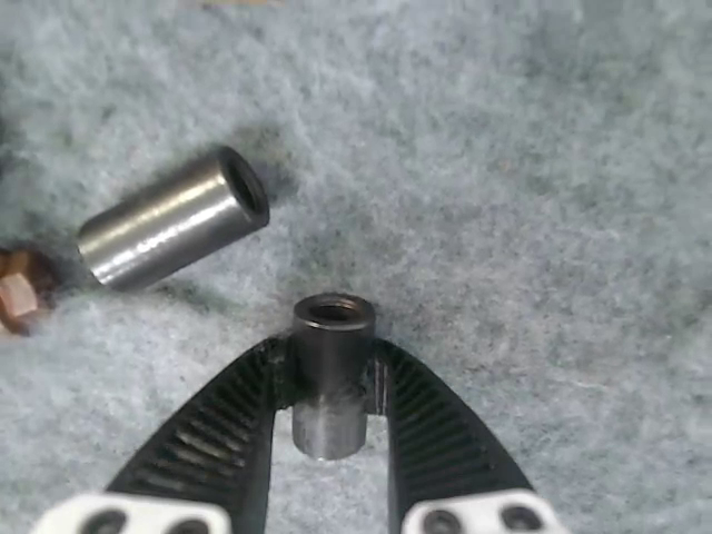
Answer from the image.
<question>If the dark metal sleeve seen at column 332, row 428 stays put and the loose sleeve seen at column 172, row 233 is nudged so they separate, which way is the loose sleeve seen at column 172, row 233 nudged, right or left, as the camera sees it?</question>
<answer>Left.</answer>
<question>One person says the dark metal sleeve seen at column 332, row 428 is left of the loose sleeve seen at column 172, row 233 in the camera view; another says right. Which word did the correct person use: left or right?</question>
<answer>Right.</answer>
